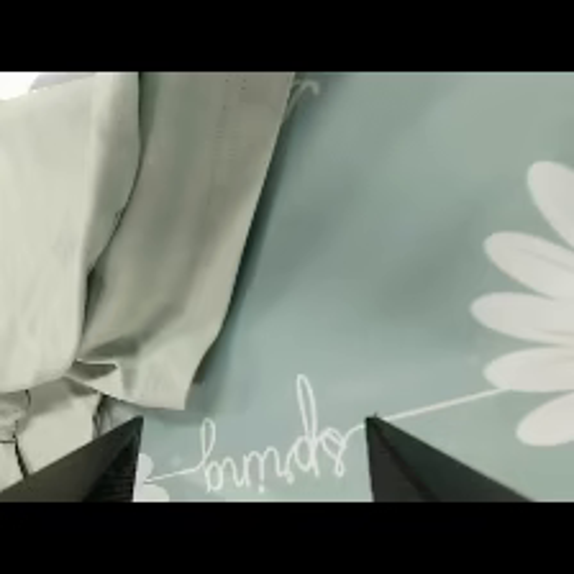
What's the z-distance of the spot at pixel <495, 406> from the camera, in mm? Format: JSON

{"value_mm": 199}

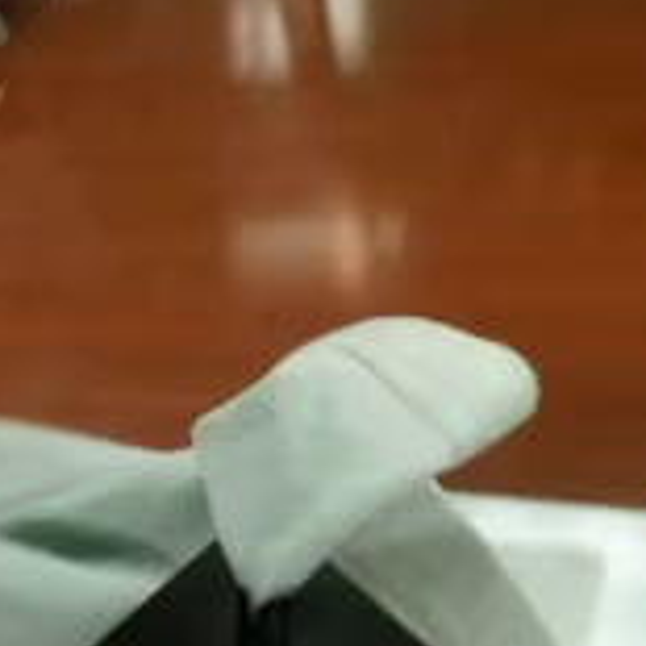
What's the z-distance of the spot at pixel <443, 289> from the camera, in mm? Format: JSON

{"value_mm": 573}

